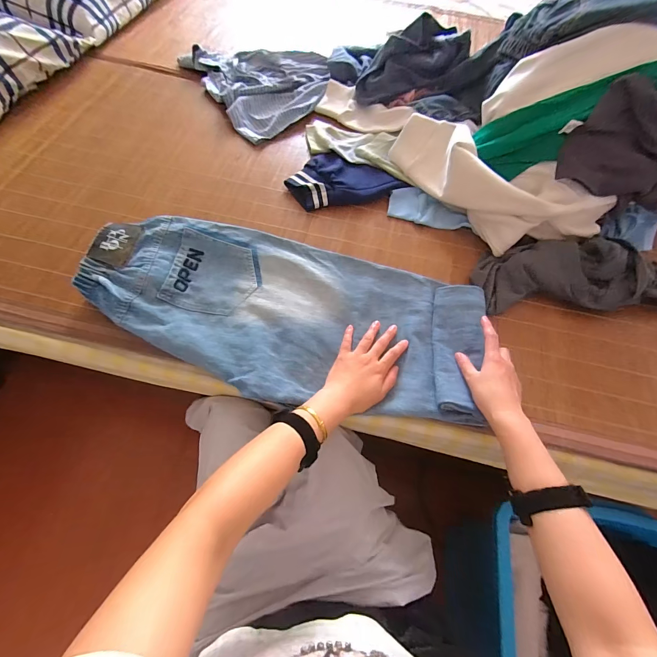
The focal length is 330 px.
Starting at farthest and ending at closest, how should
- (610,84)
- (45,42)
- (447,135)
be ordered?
(45,42) → (447,135) → (610,84)

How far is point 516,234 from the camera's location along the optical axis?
0.603 metres

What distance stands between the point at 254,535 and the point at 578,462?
0.479 meters

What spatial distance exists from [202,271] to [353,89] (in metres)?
0.621

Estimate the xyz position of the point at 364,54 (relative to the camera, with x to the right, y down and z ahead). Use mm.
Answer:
(95, -715, 868)

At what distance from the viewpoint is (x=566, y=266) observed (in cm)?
59.1

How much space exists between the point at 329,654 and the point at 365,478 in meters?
0.233

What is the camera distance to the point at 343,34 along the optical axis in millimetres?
1068

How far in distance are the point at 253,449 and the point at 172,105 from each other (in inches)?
33.08

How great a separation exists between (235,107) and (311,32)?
561 mm

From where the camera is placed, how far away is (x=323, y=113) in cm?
79.7

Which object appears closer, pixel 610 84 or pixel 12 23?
pixel 610 84

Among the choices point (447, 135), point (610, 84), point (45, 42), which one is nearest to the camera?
point (610, 84)

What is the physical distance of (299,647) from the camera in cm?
32.6

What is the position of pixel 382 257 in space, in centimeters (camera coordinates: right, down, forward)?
(10.3, -13.7, 63.8)

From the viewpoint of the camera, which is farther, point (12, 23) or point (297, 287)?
point (12, 23)

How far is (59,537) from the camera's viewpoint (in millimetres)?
1136

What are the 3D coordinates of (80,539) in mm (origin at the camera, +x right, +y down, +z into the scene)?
(-866, 738, 1160)

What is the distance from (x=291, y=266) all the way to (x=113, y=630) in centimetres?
48.2

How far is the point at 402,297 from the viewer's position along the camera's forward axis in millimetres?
580

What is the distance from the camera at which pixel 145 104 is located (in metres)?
0.780

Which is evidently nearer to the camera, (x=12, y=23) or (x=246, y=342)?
(x=246, y=342)

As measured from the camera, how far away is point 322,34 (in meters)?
1.065
